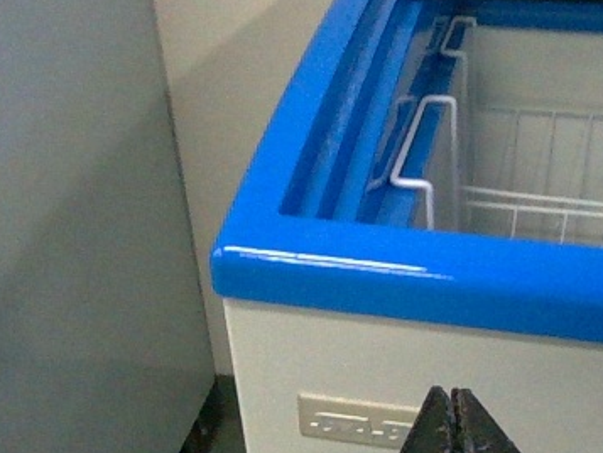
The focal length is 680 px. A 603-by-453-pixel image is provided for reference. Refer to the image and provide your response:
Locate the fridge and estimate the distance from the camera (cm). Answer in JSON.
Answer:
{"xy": [558, 303], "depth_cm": 22.3}

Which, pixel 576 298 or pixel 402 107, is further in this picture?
pixel 402 107

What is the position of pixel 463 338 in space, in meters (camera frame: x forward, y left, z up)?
(0.246, -0.061, -0.042)

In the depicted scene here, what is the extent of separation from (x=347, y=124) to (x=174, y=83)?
0.613 m

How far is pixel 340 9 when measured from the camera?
398 mm

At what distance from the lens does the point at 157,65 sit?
0.874 metres

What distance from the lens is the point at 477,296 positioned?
23.2 cm

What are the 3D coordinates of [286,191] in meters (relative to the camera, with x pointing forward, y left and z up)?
(0.276, 0.005, 0.014)

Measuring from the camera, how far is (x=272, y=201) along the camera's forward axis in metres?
0.273

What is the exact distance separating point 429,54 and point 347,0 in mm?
164

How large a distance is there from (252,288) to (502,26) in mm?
545

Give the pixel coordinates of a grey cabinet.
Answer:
(0, 191)

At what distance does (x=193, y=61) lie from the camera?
87.5 cm

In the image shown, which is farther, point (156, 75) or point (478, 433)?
point (156, 75)

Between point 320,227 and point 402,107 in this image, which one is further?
point 402,107

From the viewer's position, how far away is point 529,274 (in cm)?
22.7

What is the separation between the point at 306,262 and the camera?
250mm

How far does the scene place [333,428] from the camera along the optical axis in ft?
0.947

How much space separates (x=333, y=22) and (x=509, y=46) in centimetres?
38.4
